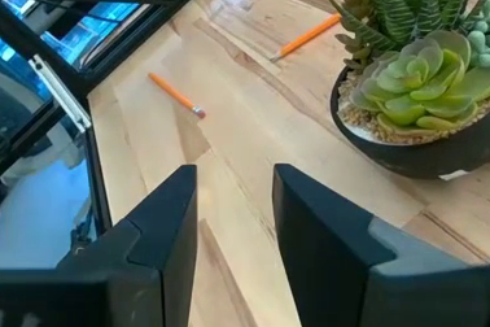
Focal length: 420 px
In the picture, does the path from the pencil located at 302,39 to the plant located at 420,91 go down or up?
Down

From the camera's point of view, does the pencil located at 302,39 need to move closer or farther to get to the plant located at 420,91?
Closer

Quick one: the plant located at 420,91 wider than 13 cm? Write 1 for yes and 0 for no.
0

Which way does the plant located at 420,91 need to move, left or right, to be horizontally centred in the photo?
Left

